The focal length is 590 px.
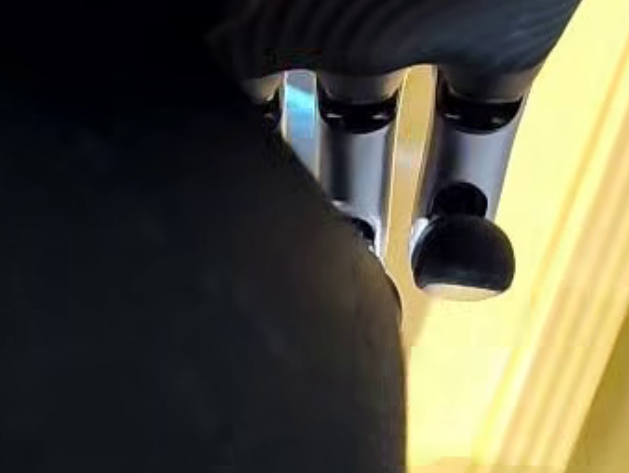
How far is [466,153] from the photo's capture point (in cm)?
12.6

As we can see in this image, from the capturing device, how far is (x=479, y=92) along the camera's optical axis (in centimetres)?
11.1

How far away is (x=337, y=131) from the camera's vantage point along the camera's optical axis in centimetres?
13.3

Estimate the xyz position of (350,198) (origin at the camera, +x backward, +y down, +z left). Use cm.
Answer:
(-14.2, -0.9, -0.9)

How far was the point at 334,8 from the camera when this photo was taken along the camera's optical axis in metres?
0.07

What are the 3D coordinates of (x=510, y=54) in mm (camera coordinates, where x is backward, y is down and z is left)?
(-92, -26, -29)

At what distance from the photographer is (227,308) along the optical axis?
5.1 cm

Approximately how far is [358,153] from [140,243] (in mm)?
92

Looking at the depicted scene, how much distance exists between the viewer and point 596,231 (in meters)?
0.30

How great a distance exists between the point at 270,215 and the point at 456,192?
0.08 m

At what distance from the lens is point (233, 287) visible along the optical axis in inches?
2.03

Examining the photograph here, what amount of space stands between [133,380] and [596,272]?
1.000 feet

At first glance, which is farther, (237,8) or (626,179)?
(626,179)

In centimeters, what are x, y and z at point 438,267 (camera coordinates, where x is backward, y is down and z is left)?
(-12.3, 0.6, -2.6)

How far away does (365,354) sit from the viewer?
6.0cm

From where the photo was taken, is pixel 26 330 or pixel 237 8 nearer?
pixel 26 330

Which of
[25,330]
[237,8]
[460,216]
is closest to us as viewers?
[25,330]

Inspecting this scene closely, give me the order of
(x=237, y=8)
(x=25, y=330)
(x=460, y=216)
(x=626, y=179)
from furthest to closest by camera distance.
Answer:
(x=626, y=179) → (x=460, y=216) → (x=237, y=8) → (x=25, y=330)

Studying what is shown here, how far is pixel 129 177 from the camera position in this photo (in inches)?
1.93
